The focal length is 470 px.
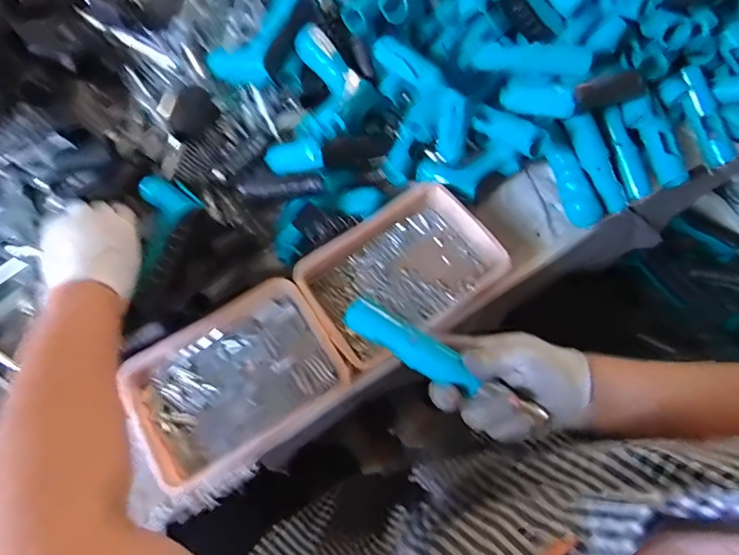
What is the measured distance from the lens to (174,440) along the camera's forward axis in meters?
0.469

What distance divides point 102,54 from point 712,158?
73.3 centimetres

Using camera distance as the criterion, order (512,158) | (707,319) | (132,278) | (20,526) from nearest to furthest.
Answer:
(20,526)
(132,278)
(512,158)
(707,319)

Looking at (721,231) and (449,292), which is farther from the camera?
(721,231)

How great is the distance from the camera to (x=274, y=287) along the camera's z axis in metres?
0.519

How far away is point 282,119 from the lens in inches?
23.87

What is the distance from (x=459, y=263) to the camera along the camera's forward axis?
1.786 ft

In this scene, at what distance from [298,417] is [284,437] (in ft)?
0.076

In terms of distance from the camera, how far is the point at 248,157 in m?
0.555

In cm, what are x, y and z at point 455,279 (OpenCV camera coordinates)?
(9.7, 0.2, 53.6)

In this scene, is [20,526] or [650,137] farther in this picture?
[650,137]

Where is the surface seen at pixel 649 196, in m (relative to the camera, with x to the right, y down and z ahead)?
(0.327, -0.094, 0.555)

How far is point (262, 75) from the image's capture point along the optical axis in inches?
23.05

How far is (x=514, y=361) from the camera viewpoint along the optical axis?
0.375 m

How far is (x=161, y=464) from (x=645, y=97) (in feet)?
2.094

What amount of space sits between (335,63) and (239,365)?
364 millimetres

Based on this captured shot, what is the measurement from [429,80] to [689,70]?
32.0cm

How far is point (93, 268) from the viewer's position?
1.387ft

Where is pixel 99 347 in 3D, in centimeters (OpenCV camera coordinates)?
(-22.2, 5.8, 39.0)

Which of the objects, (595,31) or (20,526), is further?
(595,31)

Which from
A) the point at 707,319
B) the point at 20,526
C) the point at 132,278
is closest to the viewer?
the point at 20,526

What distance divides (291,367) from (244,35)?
424 millimetres

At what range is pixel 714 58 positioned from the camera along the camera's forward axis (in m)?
0.568
